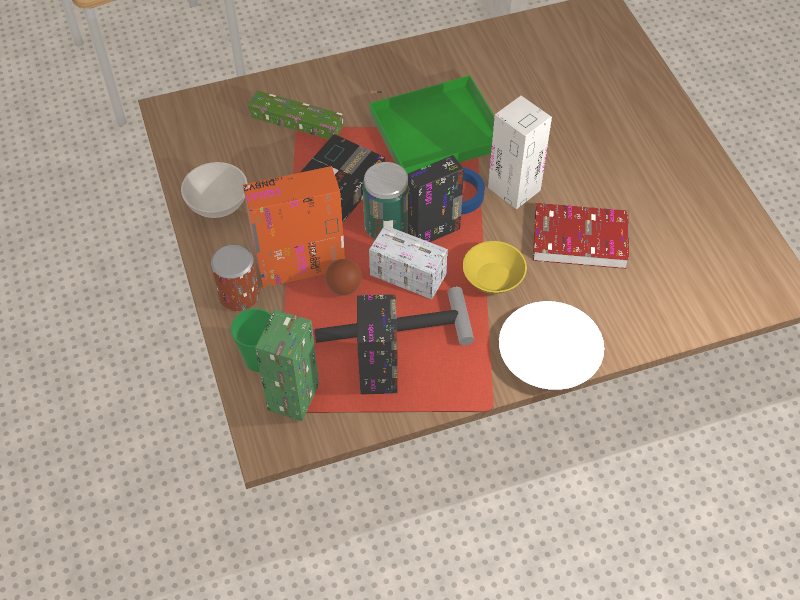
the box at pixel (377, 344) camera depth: 1.79m
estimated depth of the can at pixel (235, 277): 1.94m
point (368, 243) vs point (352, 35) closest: point (368, 243)
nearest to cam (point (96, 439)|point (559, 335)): point (559, 335)
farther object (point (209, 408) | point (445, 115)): point (209, 408)
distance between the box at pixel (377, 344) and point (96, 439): 1.14m
